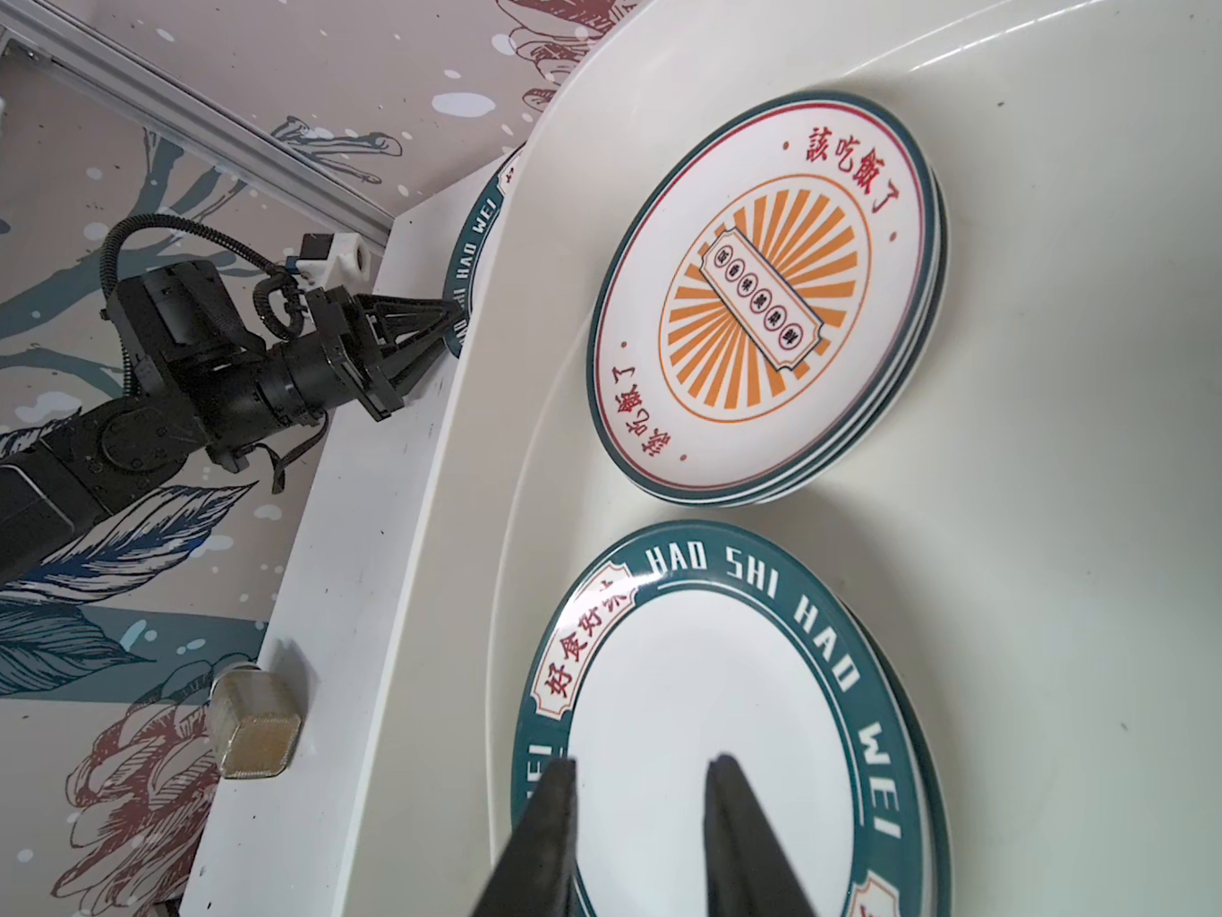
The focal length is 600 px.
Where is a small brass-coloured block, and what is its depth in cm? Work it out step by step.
Position in the image: (256, 721)
Opposite edges: (255, 665), (255, 778)
Span in the image = 778 - 665 = 113 px
Physical span ≈ 9.3 cm
Depth = focal length · physical span / span in the image = 600 · 9.3 / 113 = 49.4 cm
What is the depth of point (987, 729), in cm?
18.5
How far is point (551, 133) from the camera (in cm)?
31.7
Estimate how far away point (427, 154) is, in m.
0.617
